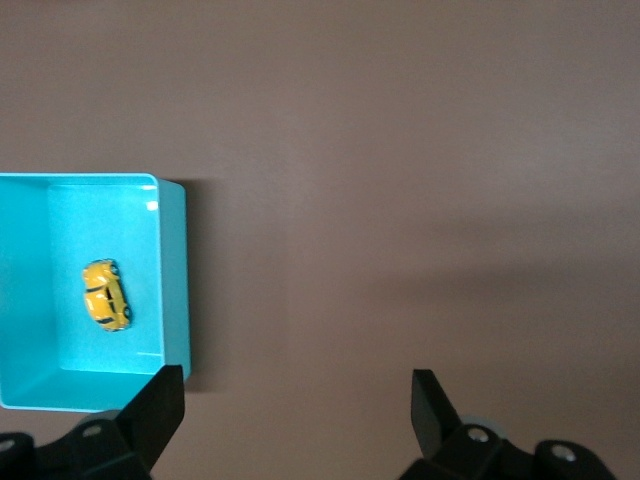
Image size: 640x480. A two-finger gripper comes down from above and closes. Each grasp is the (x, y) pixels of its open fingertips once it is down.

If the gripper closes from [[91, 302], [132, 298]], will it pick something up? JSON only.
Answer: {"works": true}

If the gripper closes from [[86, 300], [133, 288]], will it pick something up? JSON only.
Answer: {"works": true}

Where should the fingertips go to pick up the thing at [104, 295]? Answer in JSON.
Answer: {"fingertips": [[83, 294], [130, 272]]}

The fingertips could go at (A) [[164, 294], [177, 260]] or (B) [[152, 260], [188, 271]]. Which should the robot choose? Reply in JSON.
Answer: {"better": "B", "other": "finger_hits_object"}

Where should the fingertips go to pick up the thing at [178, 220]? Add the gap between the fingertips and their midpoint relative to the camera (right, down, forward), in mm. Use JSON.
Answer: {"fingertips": [[152, 274], [189, 279]], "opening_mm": 52, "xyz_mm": [-206, 44, 523]}

